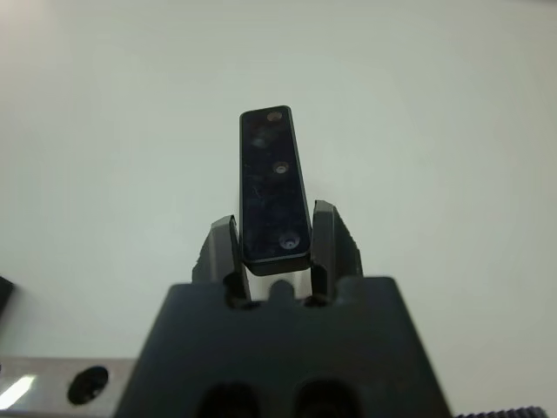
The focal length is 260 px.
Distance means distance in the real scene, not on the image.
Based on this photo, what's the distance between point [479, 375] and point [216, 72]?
28.1 centimetres.
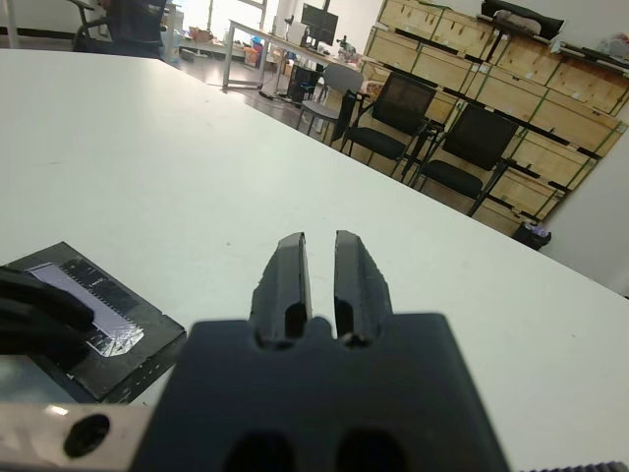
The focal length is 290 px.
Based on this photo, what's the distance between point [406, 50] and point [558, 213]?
189.1 centimetres.
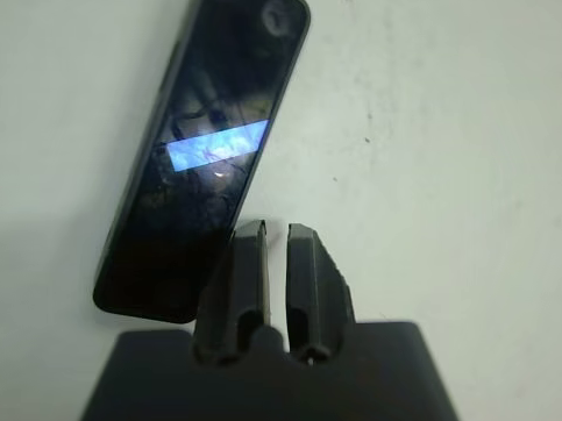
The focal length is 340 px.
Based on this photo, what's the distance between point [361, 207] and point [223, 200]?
5.6 centimetres.
